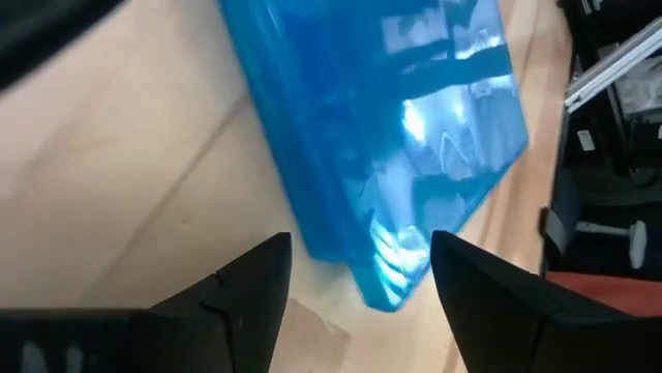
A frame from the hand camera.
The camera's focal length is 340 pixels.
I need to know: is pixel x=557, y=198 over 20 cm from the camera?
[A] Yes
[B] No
A
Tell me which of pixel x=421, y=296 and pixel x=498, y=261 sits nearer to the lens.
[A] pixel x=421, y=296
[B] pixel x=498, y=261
B
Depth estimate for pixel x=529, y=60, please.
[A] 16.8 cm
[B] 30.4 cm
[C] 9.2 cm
B
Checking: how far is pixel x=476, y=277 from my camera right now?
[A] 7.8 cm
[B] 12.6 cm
A
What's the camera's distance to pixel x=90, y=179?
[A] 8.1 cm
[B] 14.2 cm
A
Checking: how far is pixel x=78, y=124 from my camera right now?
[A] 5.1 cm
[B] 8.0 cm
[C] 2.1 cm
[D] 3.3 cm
B
